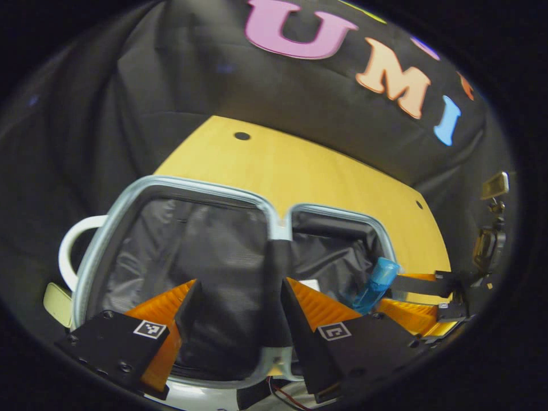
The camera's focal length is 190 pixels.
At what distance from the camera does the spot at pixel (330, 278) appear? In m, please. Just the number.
0.29
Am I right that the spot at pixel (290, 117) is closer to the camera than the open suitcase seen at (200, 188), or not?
nope
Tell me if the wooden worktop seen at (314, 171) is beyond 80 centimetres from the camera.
nope
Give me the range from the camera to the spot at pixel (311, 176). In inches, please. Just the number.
20
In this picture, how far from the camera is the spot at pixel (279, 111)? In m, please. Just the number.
0.56
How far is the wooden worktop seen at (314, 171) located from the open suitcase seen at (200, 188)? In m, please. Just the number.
0.36
